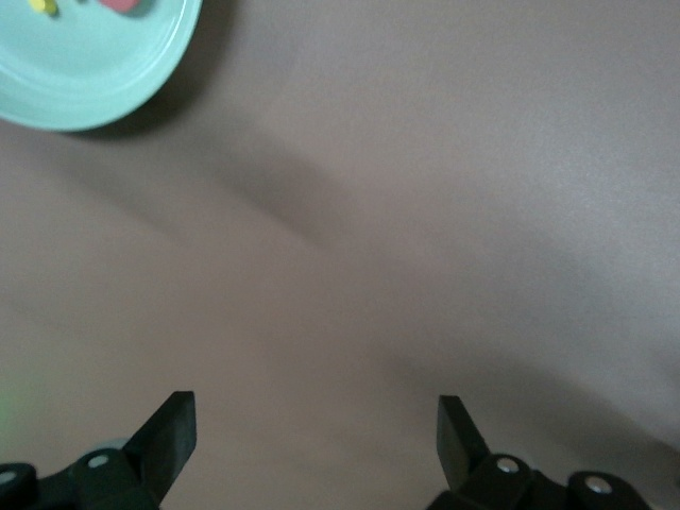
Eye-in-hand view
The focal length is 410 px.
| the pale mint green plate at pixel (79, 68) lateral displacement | Left: 14.9cm |
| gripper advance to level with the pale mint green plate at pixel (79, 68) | 9.6cm |
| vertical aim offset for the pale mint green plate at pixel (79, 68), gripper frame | Up: 16.9cm |
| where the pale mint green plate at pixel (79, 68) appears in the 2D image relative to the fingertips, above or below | Above |
